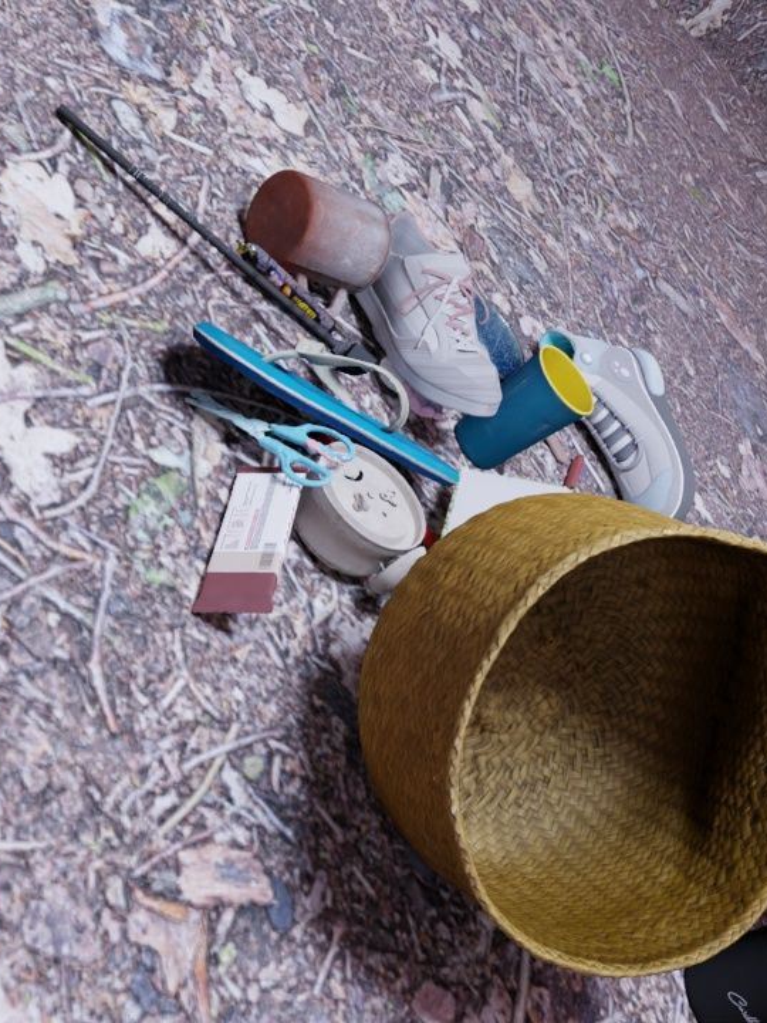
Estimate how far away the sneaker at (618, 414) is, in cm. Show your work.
Edge pixels: (587, 336), (681, 518)
True size parallel to the image plane ≈ 23.1 cm
Apparent size = sqrt((681 - 587)^2 + (518 - 336)^2) = 205 px
Focal length ≈ 1300 px
Distance from the camera = focal length * true size / apparent size = 1300 * 23.1 / 205 = 146.5 cm
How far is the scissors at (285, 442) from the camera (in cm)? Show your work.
Edge pixels: (185, 401), (354, 446)
True size parallel to the image plane ≈ 13.1 cm
Apparent size = sqrt((354 - 185)^2 + (446 - 401)^2) = 175 px
Distance from the camera = focal length * true size / apparent size = 1300 * 13.1 / 175 = 97.3 cm
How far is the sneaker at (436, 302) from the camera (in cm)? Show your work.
Edge pixels: (406, 212), (459, 413)
True size parallel to the image plane ≈ 19.3 cm
Apparent size = sqrt((459 - 406)^2 + (413 - 212)^2) = 208 px
Distance from the camera = focal length * true size / apparent size = 1300 * 19.3 / 208 = 120.6 cm
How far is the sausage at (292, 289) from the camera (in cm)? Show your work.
Edge pixels: (243, 241), (349, 346)
True size parallel to the image plane ≈ 13.2 cm
Apparent size = sqrt((349 - 243)^2 + (346 - 241)^2) = 149 px
Distance from the camera = focal length * true size / apparent size = 1300 * 13.2 / 149 = 115.2 cm
